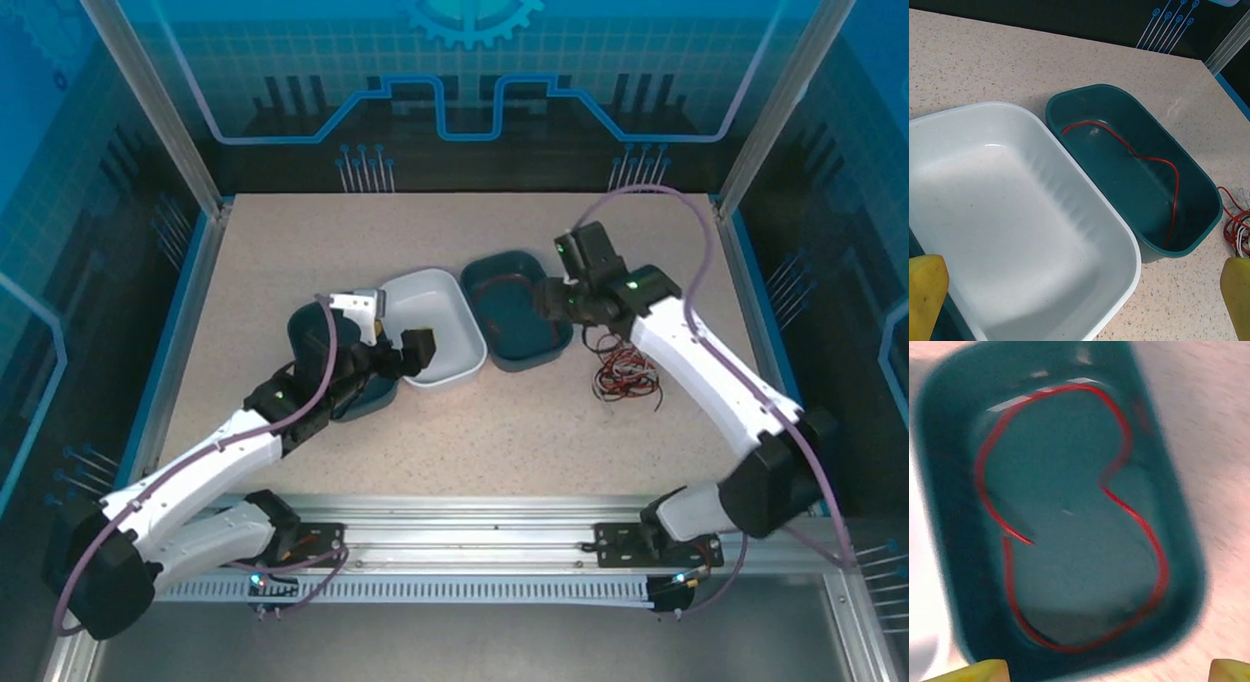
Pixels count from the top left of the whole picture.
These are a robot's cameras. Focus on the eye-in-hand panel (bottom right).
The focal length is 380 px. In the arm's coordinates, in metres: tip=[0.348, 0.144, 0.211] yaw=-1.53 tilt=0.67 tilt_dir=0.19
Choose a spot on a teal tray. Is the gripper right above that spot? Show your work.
Teal tray: at (1190, 578)
Going straight down, the gripper lands at: (1137, 638)
Offset right in the picture ~ 0.036 m
Offset up in the picture ~ 0.039 m
Picture right, in the arm's axes = (cos(yaw), sin(yaw)) = (cos(-1.53), sin(-1.53)) = (0.041, -0.999)
Picture up, in the arm's axes = (-sin(yaw), cos(yaw)) = (0.999, 0.041)
Move = offset right * picture right + offset up * picture up = 0.036 * (0.041, -0.999) + 0.039 * (0.999, 0.041) = (0.040, -0.034) m
Target = tip + move = (0.348, 0.144) + (0.040, -0.034) = (0.388, 0.110) m
Distance to move = sqrt(0.040**2 + (-0.034)**2) = 0.052 m
Lined up (within 0.02 m)? 0.052 >= 0.02, so no
